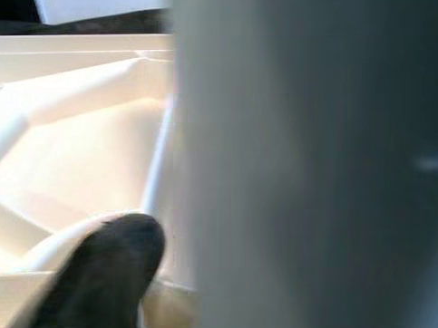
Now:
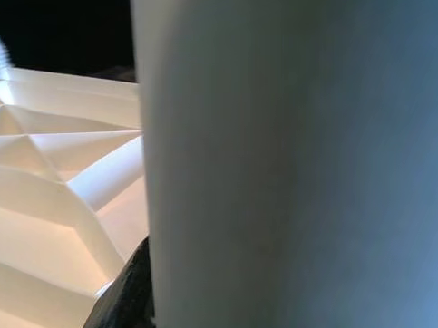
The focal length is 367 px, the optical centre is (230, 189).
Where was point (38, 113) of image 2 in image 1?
out of view
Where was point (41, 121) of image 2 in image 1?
out of view
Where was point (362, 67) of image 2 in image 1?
out of view
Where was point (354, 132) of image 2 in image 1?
out of view
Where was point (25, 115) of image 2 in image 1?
out of view
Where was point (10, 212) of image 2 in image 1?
out of view
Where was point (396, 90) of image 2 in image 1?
out of view
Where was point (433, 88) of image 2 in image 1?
out of view
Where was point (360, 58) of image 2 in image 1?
out of view
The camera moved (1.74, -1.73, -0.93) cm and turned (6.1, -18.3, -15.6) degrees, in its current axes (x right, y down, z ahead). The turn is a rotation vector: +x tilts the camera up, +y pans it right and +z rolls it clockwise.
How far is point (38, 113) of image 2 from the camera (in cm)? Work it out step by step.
Match in image 1: out of view, so can't triangulate
Depth ≈ 33.7 cm
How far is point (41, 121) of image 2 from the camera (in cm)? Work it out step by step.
Match in image 1: out of view, so can't triangulate
Depth ≈ 33.1 cm
